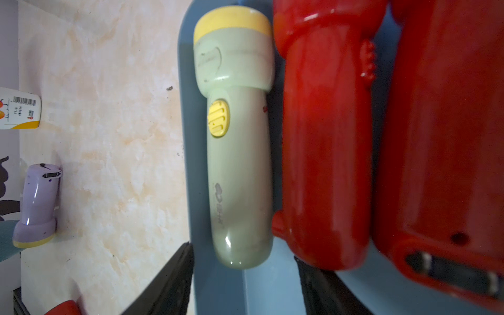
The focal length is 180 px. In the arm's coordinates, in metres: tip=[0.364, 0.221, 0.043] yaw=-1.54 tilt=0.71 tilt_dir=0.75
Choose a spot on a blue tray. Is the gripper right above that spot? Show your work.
Blue tray: pixel (261, 290)
Going straight down, the gripper lands at: (246, 252)
Gap right in the picture ≈ -0.006 m (measured in the arm's xy plane; from this camera angle, the point appears right of the landing spot)
Gap up in the picture ≈ -0.040 m
Picture right, in the arm's axes = (cos(yaw), sin(yaw)) = (cos(-1.54), sin(-1.54)) = (0.031, -1.000)
Picture up, in the arm's axes = (-sin(yaw), cos(yaw)) = (1.000, 0.031)
Move = gap right × picture right + gap up × picture up = -0.006 × (0.031, -1.000) + (-0.040) × (1.000, 0.031) = (-0.040, 0.005) m
Goal = tip + move = (0.364, 0.221) + (-0.040, 0.005) = (0.324, 0.226) m
Length of the move = √((-0.040)² + 0.005²) = 0.040 m
Lined up (within 0.02 m)? 0.040 ≥ 0.02, so no
